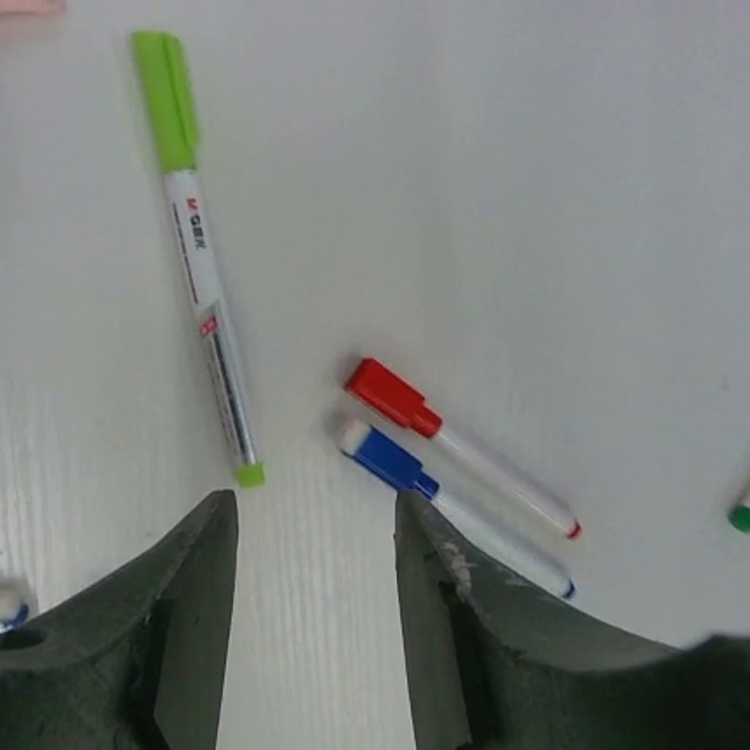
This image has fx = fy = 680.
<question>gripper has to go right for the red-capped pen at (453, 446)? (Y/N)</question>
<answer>Y</answer>
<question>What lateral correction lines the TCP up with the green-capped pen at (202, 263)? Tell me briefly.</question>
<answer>Probably 3.4 cm to the left.</answer>
